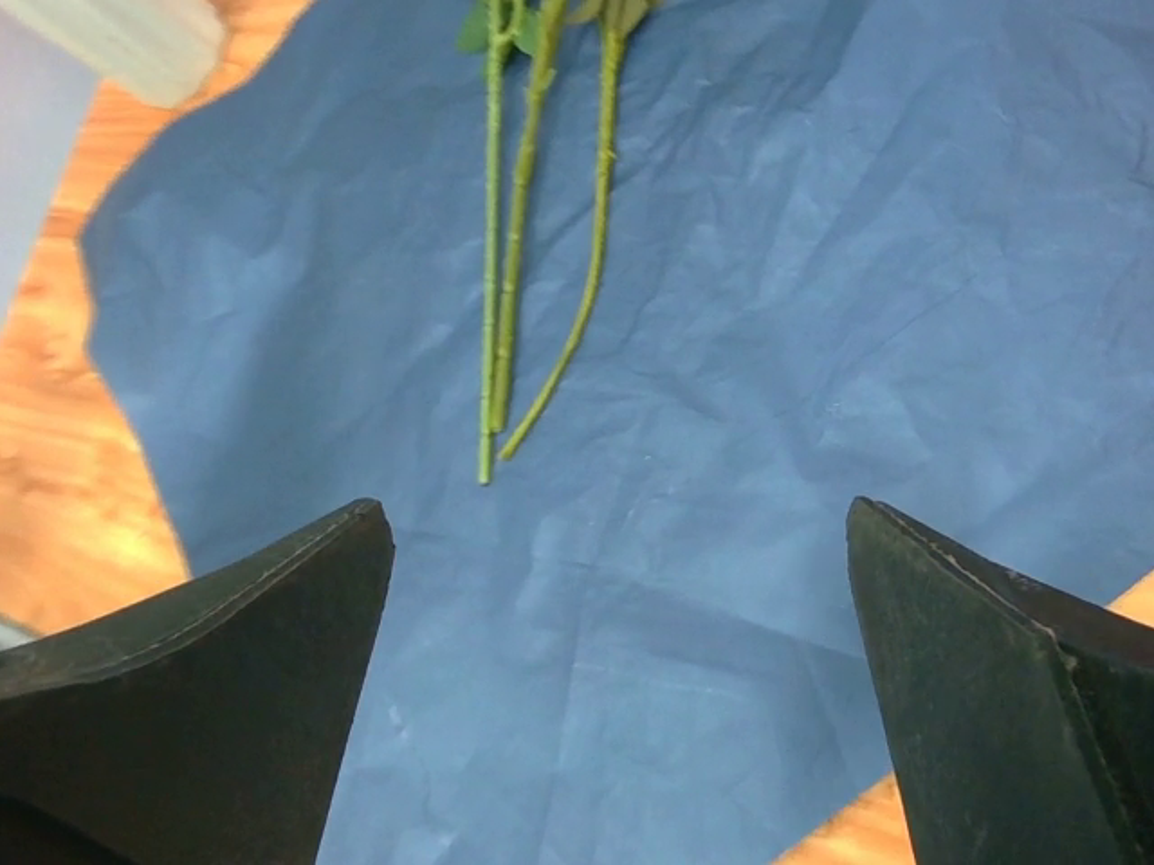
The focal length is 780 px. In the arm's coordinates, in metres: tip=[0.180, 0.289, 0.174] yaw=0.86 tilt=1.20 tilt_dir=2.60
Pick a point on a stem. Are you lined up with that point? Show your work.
Stem: at (613, 40)
Where the gripper would land if lowered straight down: (773, 586)
Offset right in the picture ~ -0.060 m
Offset up in the picture ~ 0.263 m
Picture right, in the arm's axes = (cos(yaw), sin(yaw)) = (cos(0.86), sin(0.86)) = (0.652, 0.758)
Picture up, in the arm's axes = (-sin(yaw), cos(yaw)) = (-0.758, 0.652)
Move = offset right * picture right + offset up * picture up = -0.060 * (0.652, 0.758) + 0.263 * (-0.758, 0.652) = (-0.238, 0.126) m
Goal = tip + move = (0.180, 0.289) + (-0.238, 0.126) = (-0.058, 0.415) m
Distance to move = sqrt((-0.238)**2 + 0.126**2) = 0.269 m
Lined up (within 0.02 m)? 0.269 >= 0.02, so no
